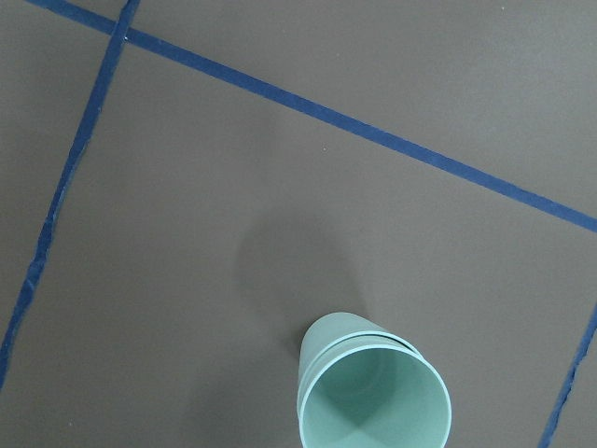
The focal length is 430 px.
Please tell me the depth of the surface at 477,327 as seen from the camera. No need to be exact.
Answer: about 324 mm
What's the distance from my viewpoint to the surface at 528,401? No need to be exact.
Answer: about 332 mm
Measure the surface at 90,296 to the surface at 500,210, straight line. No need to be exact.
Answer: about 299 mm
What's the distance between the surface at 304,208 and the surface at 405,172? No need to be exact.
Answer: about 77 mm
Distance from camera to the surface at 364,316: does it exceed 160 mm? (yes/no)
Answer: yes
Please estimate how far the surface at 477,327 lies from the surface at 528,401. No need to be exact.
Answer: about 74 mm
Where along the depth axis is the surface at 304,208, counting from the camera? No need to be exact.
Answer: about 307 mm
